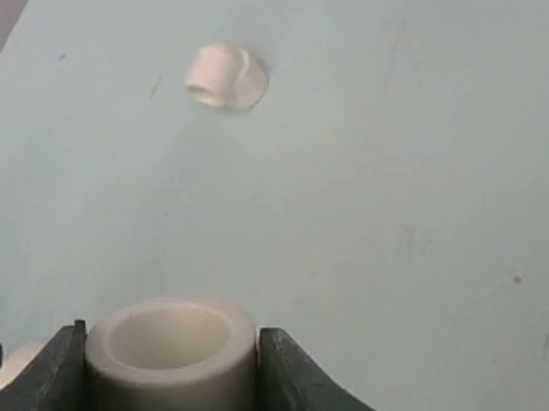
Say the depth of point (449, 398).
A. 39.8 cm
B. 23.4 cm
A

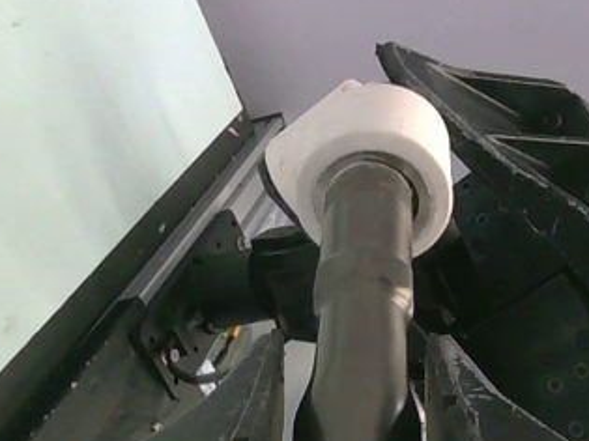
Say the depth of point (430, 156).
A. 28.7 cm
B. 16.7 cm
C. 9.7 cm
B

